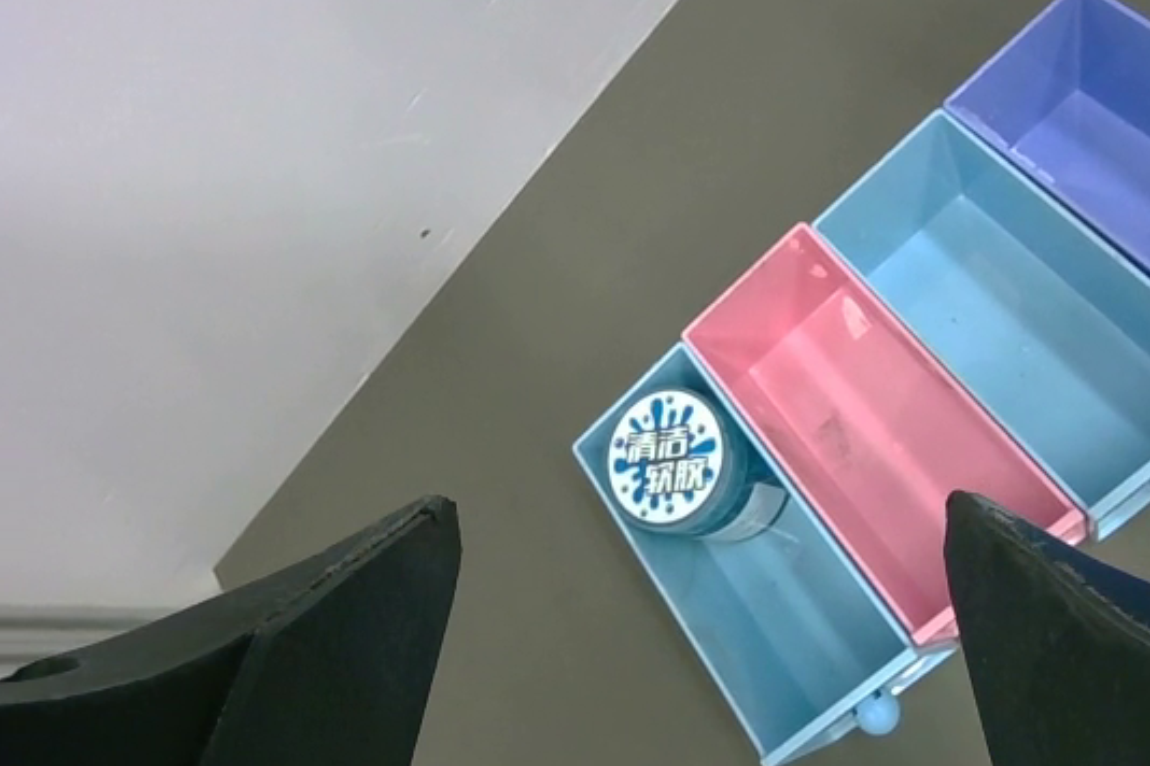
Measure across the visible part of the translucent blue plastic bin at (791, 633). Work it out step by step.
Actual size ≈ 18.0 cm
Edge pixels: (598, 419), (880, 731)
Size in pixels = √((880 − 598)² + (731 − 419)²) = 421 px
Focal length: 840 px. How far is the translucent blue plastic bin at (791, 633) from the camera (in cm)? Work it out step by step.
Depth = focal length × actual size ÷ size in pixels = 840 × 18.0 ÷ 421 = 35.9 cm
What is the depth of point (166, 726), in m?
0.070
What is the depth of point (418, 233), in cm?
52.0
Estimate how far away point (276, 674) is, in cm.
8.8
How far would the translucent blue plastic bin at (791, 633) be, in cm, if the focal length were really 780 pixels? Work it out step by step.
Depth = focal length × actual size ÷ size in pixels = 780 × 18.0 ÷ 421 = 33.3 cm
